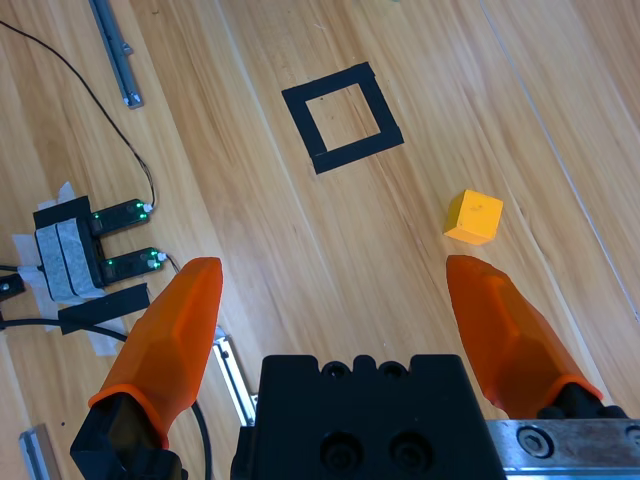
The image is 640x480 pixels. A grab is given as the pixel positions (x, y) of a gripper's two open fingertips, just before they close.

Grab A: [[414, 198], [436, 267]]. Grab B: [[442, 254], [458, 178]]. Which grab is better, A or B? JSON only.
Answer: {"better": "B", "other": "misses"}

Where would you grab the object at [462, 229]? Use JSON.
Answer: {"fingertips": [[454, 187], [477, 255]]}

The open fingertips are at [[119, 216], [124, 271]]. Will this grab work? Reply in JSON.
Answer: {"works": false, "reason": "too_narrow"}

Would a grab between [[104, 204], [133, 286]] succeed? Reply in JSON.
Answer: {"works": true}

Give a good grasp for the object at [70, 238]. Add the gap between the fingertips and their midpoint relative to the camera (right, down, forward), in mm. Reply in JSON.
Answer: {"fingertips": [[90, 208], [114, 292]], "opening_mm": 90, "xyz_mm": [-216, 2, 387]}

